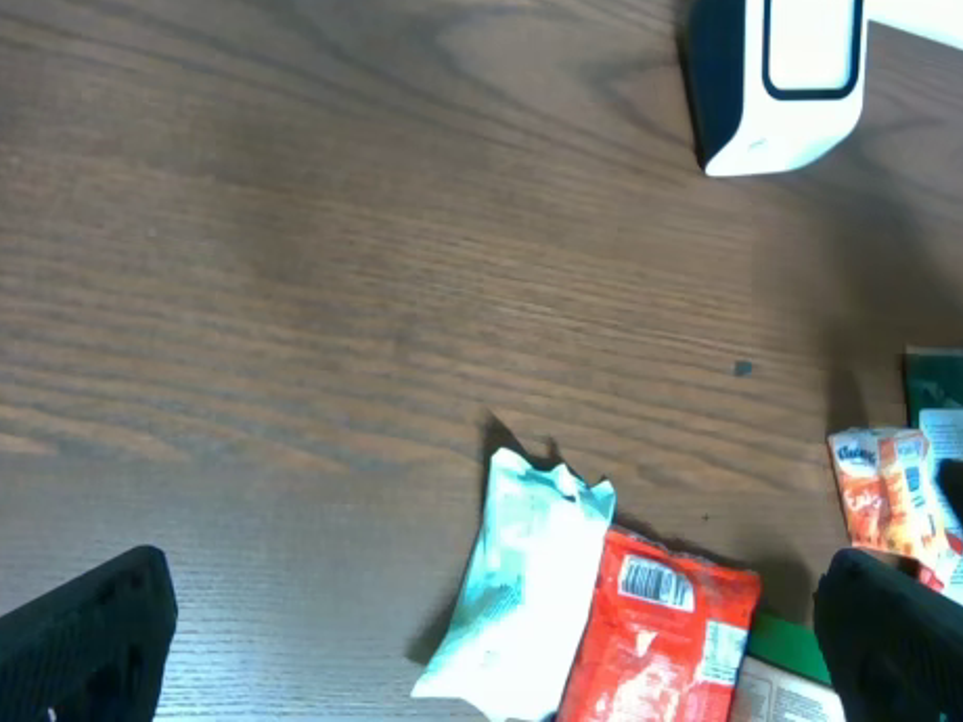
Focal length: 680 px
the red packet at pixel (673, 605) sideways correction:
Right by 9.9 cm.
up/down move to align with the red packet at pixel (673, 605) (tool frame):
Down by 21.2 cm.
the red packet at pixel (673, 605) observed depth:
36.2 cm.
